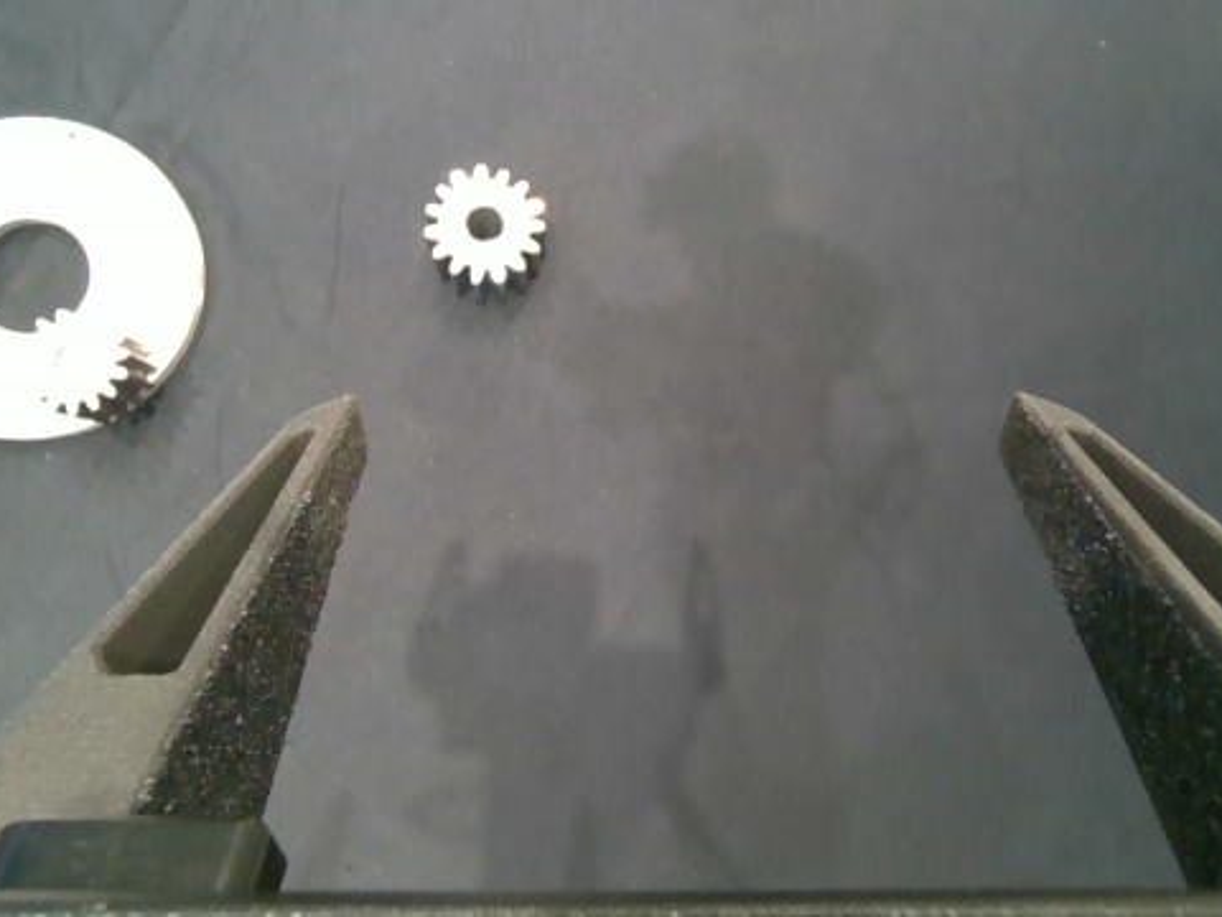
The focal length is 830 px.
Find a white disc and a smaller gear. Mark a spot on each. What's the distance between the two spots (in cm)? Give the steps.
White disc: at (11, 174), depth ~ 34.6 cm
Smaller gear: at (484, 230), depth ~ 35.6 cm
Difference in the image plane ~ 20.0 cm
Depth difference = 35.6 - 34.6 = 1.0 cm
Total distance = sqrt(difference in the image plane**2 + depth difference**2) = sqrt(20.0**2 + 1.0**2) = 20.0 cm
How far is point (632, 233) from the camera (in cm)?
37.7
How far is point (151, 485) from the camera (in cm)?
34.8
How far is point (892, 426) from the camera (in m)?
0.380
